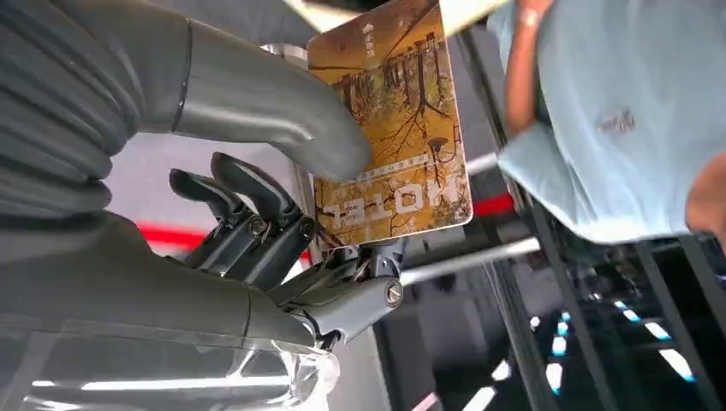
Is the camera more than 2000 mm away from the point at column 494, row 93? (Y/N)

N

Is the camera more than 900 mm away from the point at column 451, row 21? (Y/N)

N

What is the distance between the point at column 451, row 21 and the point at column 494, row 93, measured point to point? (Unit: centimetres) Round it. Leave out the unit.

92

